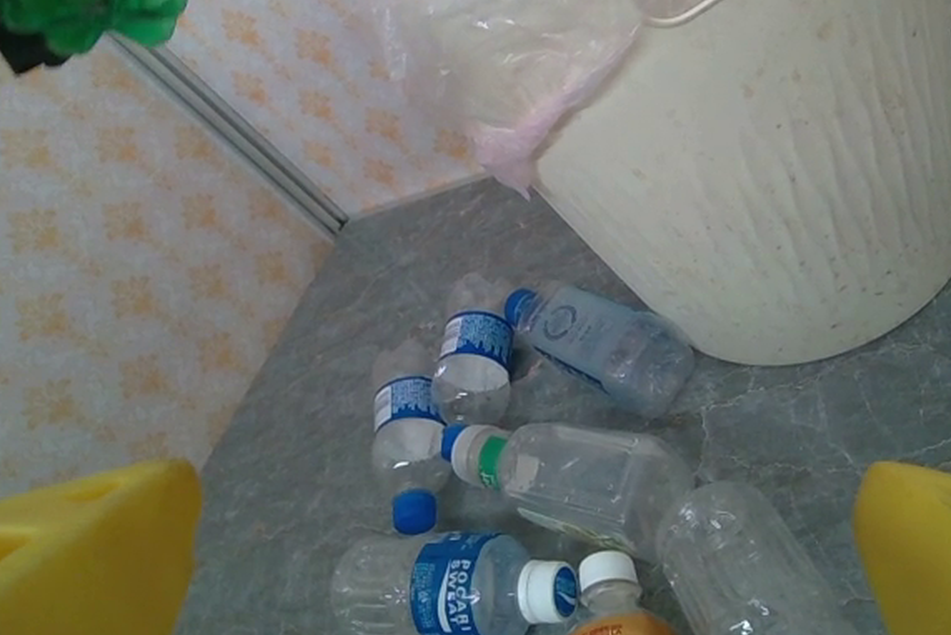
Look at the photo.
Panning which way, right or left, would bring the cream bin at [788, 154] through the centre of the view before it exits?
Right

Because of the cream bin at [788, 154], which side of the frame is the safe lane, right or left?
Left

